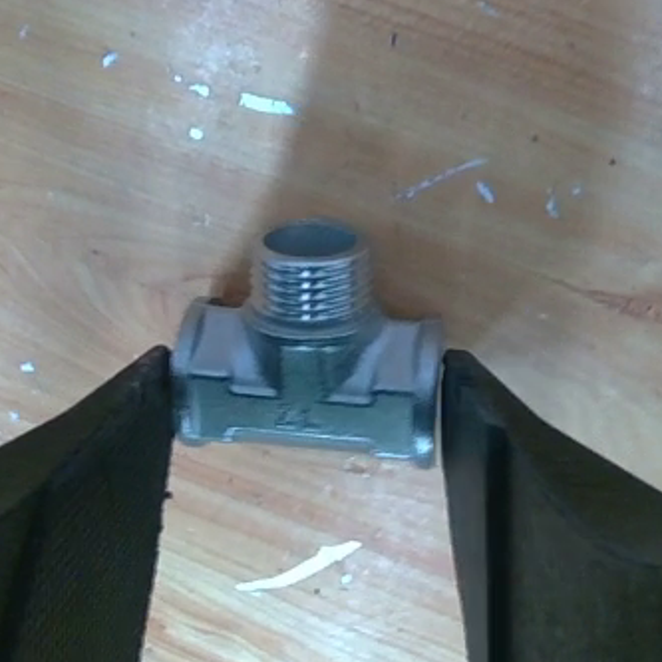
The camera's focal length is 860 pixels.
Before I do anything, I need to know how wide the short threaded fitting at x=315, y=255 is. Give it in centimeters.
About 1.8 cm
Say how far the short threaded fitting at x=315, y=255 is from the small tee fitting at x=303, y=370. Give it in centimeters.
About 1.8 cm
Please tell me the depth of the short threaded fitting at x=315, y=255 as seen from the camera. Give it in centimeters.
About 13.1 cm
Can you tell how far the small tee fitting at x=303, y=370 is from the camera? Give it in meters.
About 0.133 m
